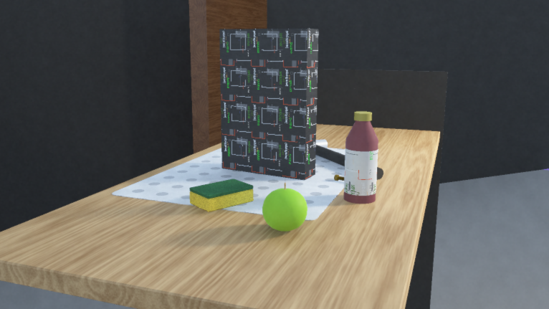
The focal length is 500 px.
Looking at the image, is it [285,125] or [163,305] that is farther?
[285,125]

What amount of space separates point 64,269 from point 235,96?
1.779ft

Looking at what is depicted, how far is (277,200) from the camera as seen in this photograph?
0.713 meters

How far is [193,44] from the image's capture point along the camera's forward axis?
2.629 meters

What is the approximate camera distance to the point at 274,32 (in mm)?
982

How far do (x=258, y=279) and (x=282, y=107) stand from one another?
0.487 metres

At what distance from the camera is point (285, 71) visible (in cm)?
98.6

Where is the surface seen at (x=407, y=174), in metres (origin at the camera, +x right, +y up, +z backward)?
(0.286, -0.043, -1.066)

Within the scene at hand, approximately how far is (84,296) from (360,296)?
1.068 ft

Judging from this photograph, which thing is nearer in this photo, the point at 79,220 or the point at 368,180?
the point at 79,220

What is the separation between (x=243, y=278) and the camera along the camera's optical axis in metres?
0.588

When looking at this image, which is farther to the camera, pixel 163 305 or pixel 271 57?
pixel 271 57

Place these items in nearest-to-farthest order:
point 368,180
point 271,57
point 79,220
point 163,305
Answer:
point 163,305 < point 79,220 < point 368,180 < point 271,57

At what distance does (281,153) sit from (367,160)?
0.748ft

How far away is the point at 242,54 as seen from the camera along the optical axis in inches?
40.42

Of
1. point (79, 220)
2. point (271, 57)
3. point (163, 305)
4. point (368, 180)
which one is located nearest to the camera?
point (163, 305)

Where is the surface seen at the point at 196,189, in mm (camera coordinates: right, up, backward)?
(-131, -59, -843)

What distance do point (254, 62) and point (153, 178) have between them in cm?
31.5

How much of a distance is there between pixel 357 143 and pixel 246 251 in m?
0.295

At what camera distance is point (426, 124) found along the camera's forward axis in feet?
5.314

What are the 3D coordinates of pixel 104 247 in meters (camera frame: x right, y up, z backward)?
(-0.229, -0.126, -0.677)

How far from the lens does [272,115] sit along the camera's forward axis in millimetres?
1019

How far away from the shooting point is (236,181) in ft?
2.943
